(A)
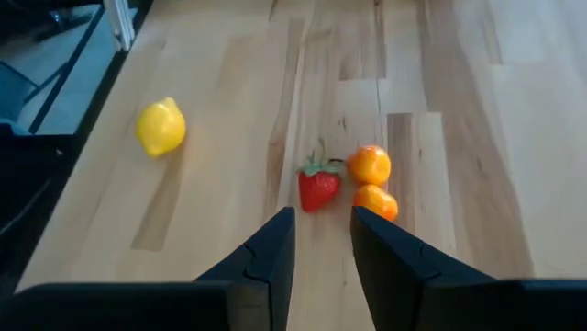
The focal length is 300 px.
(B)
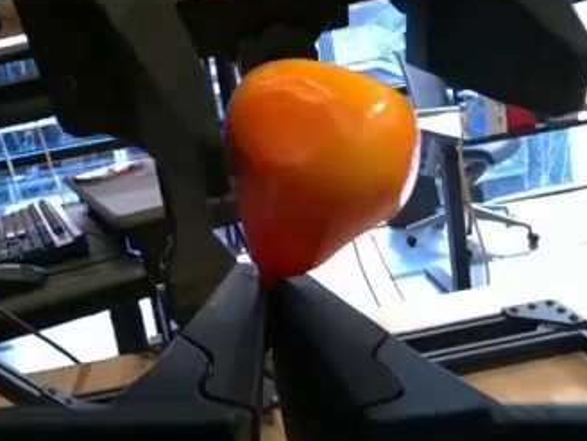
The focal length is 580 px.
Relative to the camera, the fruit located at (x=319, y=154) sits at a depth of 8 cm.
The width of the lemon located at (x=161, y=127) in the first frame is 4 cm.
